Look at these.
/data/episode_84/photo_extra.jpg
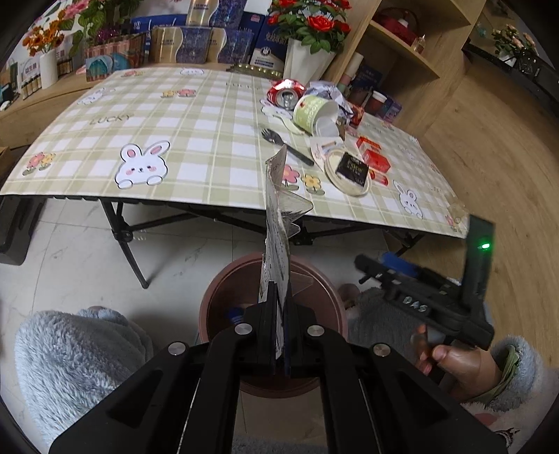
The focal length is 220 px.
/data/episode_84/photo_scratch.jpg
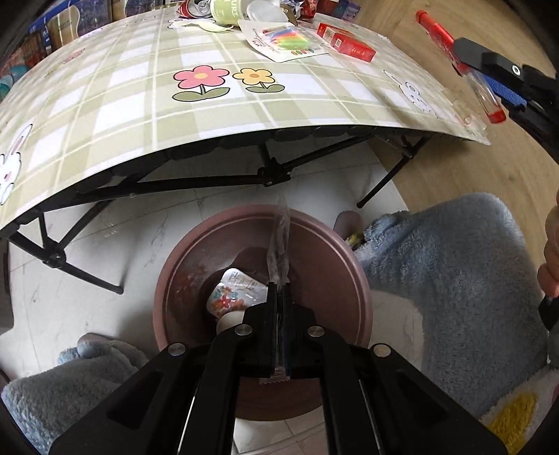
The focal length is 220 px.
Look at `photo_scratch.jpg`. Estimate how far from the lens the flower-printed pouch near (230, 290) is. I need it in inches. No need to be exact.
The depth is 17 inches.
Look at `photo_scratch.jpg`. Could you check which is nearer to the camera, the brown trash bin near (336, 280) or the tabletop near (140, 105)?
The tabletop.
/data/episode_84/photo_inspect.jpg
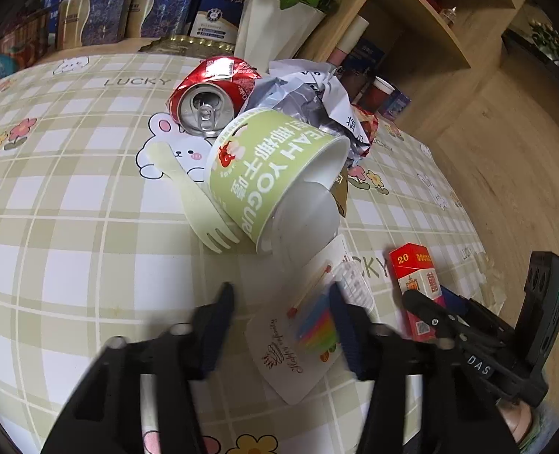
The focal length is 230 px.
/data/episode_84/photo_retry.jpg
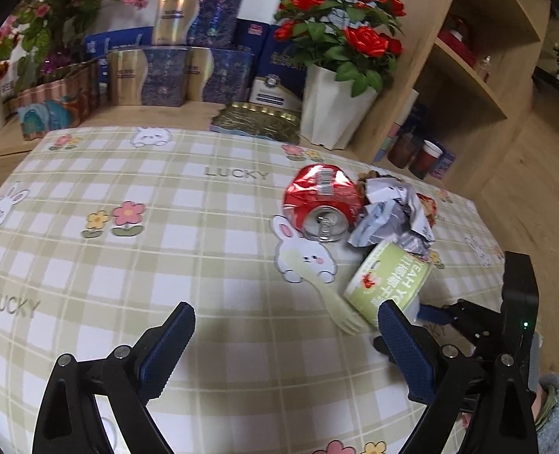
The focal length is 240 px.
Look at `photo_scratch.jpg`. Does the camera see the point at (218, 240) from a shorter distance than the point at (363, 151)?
yep
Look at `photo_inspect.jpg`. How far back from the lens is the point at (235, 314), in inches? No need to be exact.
It's 5 inches away.
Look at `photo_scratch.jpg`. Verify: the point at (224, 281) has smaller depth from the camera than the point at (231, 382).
nope
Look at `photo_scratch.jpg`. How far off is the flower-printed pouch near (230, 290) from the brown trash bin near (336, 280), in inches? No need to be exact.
Close to 9 inches.
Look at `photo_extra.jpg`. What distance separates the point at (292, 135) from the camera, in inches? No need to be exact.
I'd say 15 inches.
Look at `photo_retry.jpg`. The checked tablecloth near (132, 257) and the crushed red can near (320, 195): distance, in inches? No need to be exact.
About 9 inches apart.
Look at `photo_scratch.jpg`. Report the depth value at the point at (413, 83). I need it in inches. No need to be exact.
The point at (413, 83) sits about 10 inches away.
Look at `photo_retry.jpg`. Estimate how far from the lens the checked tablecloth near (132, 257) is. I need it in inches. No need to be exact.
Roughly 8 inches.
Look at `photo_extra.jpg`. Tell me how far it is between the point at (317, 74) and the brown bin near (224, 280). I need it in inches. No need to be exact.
29 inches
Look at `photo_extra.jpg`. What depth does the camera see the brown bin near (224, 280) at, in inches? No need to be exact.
14 inches or so.
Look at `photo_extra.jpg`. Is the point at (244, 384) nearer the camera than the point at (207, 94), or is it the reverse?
The point at (244, 384) is nearer.
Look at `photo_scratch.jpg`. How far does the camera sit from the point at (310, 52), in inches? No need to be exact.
7 inches.
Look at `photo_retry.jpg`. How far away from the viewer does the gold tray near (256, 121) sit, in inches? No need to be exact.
Roughly 22 inches.
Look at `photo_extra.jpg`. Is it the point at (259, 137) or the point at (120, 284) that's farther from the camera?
It would be the point at (120, 284).
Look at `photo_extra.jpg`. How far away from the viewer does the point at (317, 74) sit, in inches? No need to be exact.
Its depth is about 24 inches.
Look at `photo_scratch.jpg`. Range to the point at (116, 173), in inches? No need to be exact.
Its depth is about 3 inches.
